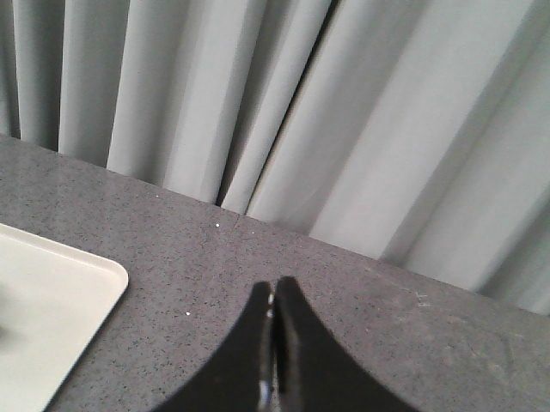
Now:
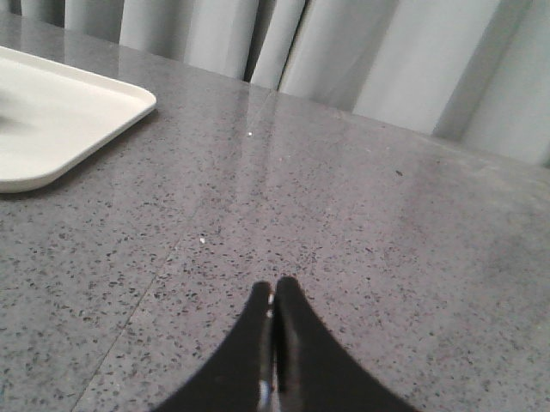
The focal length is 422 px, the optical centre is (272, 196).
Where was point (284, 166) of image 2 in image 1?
hidden
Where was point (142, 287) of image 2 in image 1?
out of view
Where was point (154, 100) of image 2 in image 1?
[126, 276]
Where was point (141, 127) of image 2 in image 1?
[115, 312]
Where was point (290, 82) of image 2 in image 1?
[256, 208]
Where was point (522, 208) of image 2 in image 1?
[433, 364]
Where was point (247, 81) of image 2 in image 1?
[219, 205]
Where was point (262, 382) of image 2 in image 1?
on the gripper
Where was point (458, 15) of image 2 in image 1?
[400, 170]
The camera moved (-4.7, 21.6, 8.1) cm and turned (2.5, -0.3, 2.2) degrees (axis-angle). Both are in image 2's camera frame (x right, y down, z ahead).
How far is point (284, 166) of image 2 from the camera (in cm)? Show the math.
Match in image 1: hidden, so can't triangulate
Estimated depth ~ 38.7 cm
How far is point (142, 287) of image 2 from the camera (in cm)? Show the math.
Match in image 1: out of view, so can't triangulate
Estimated depth ~ 21.3 cm
